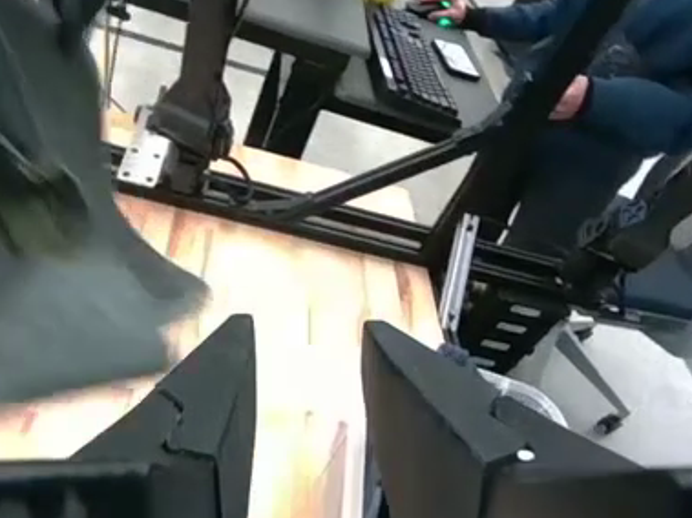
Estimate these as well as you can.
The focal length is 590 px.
> Compute the norm of the vector from pixel x=123, y=207 to pixel x=322, y=236. (Unit: cm)
Approx. 27.1 cm
> How far into the scene is pixel x=263, y=137, counting from the camera? (Unit: cm)
Approx. 115.3 cm
> Out of pixel x=123, y=207 and pixel x=322, y=236, which one is the farther away?
Pixel x=322, y=236
> depth of pixel x=327, y=48
(Unit: cm)
Approx. 100.9 cm
